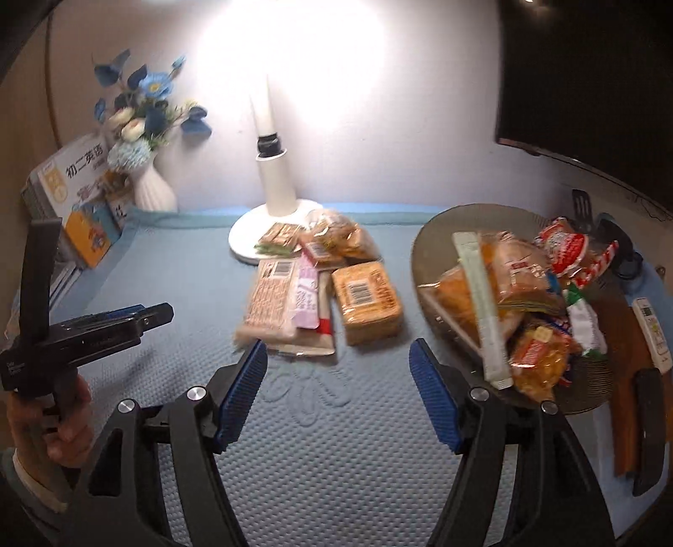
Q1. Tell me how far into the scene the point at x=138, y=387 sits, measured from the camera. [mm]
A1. 212 millimetres

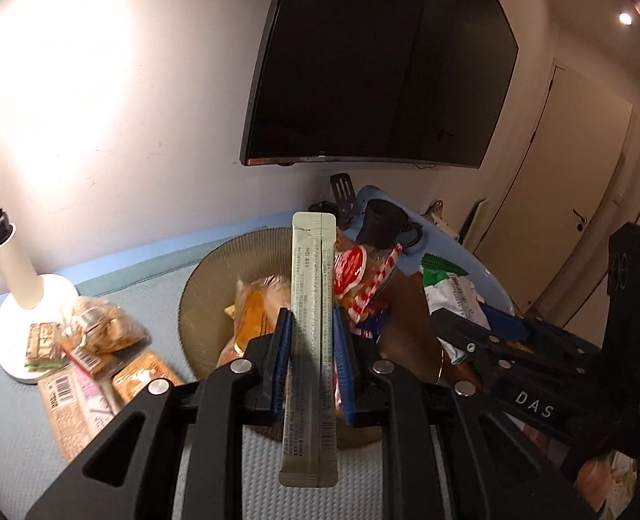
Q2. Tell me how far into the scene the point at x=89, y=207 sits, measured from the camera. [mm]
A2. 258 millimetres

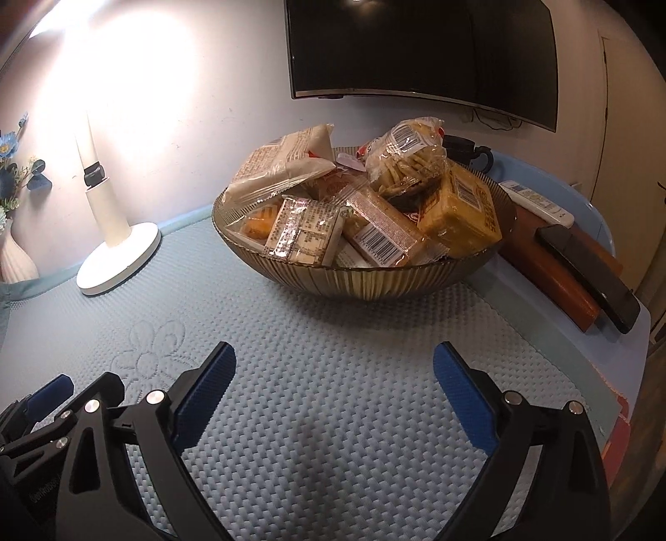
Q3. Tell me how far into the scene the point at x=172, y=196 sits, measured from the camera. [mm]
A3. 369 millimetres

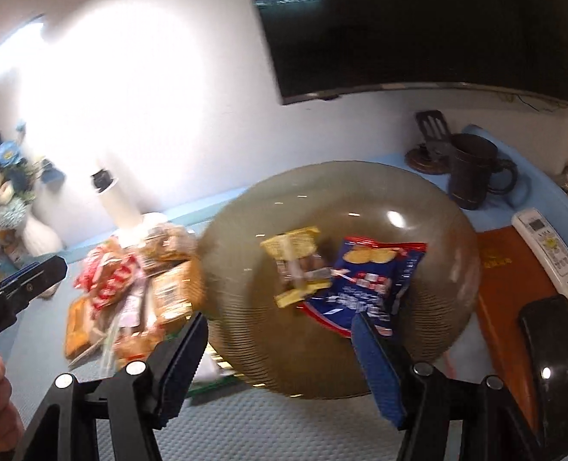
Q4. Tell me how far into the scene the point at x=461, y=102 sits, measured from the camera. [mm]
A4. 387 millimetres

